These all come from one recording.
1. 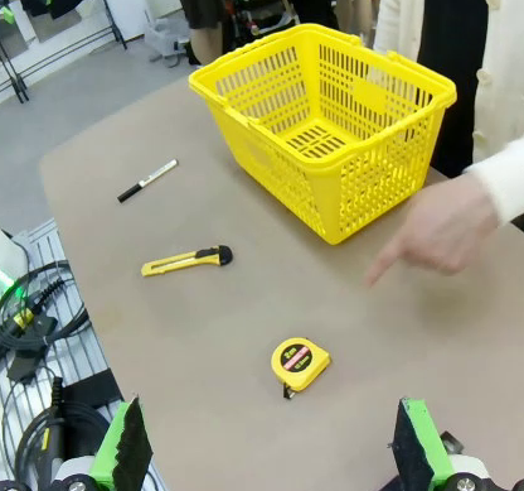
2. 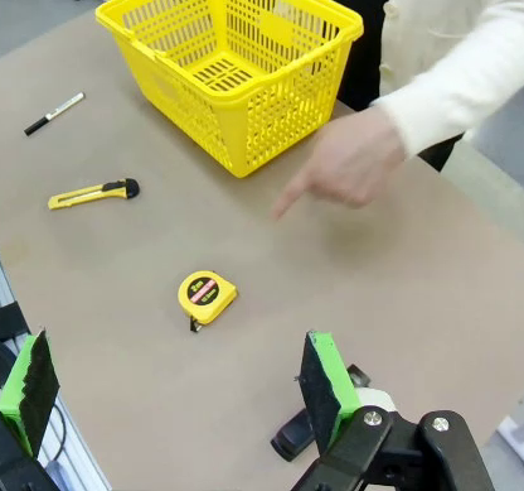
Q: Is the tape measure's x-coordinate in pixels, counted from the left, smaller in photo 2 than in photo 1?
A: Yes.
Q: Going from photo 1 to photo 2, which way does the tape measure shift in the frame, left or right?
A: Left.
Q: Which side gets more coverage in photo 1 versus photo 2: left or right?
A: Left.
